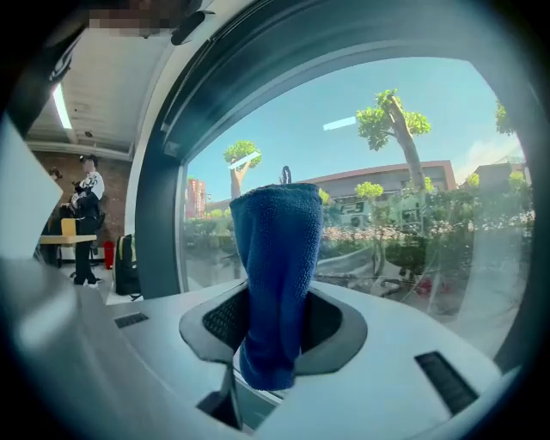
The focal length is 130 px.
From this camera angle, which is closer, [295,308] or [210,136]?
[295,308]

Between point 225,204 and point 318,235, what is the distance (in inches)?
8.93

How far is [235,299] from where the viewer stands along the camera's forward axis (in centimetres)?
7.1

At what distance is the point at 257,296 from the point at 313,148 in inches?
7.08

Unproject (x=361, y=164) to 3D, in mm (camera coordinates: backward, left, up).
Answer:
(-130, -101, 62)

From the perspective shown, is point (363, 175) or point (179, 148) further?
point (179, 148)

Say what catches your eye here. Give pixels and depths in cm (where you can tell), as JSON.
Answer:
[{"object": "glass", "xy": [404, 180]}, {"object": "cloth", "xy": [275, 275], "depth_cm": 7.5}]

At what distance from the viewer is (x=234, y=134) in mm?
240

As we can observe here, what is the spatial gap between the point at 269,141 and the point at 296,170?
0.252ft

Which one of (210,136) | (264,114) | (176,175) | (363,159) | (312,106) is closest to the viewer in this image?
(363,159)

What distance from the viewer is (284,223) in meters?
0.08

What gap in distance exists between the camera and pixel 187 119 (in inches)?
8.43

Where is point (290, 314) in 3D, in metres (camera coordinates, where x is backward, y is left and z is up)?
(-0.072, -0.009, -0.063)

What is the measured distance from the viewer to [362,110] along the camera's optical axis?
120mm

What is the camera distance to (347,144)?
0.14m

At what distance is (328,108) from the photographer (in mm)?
143

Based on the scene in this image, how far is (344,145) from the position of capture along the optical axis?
0.456ft

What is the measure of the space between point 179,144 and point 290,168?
33.7 cm
